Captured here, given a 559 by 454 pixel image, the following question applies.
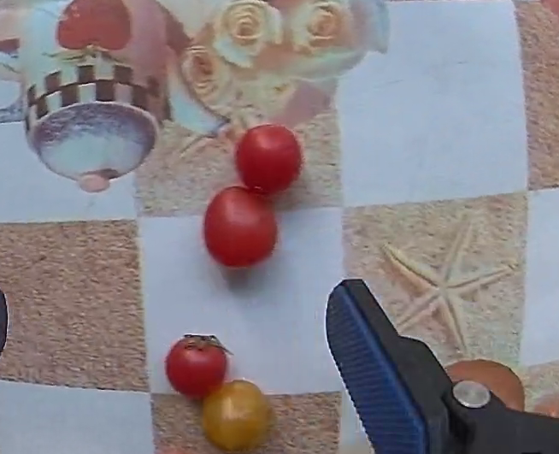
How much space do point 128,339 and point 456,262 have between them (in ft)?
0.368

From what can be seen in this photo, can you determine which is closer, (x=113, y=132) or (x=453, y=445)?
(x=453, y=445)

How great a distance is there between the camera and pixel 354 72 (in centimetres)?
15.8

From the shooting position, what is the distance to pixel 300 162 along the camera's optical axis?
0.150 m

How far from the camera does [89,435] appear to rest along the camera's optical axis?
0.177 metres

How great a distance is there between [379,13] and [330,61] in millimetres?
23

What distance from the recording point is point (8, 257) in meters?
0.168

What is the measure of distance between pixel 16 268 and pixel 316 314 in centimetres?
10.4

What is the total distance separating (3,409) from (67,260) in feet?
0.232

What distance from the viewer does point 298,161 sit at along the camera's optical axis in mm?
150

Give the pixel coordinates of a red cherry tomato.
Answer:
(196, 365)

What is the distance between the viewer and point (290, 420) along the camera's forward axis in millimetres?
175

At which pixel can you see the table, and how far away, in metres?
[435, 83], 0.159 metres

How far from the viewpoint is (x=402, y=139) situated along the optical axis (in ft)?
0.531

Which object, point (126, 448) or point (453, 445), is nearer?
point (453, 445)

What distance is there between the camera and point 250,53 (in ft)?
0.515

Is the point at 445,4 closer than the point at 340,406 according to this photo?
Yes

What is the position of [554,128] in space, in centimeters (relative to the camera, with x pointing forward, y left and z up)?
(16.2, -9.6, 2.9)

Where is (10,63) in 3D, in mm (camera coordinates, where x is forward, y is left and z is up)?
(156, 91, 55)
